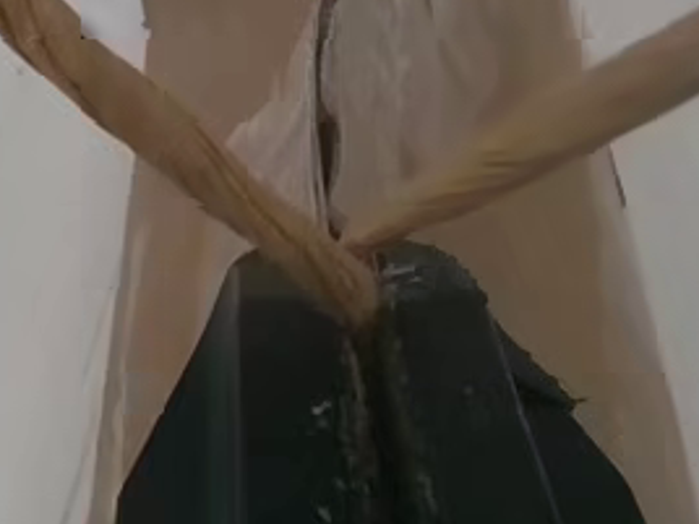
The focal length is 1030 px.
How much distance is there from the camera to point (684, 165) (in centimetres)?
23.1

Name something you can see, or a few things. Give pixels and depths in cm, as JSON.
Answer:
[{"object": "paper", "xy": [332, 254], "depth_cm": 7.9}]

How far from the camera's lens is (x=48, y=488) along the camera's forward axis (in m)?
0.23

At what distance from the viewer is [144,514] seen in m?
0.06

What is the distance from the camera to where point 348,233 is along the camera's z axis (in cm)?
8.3
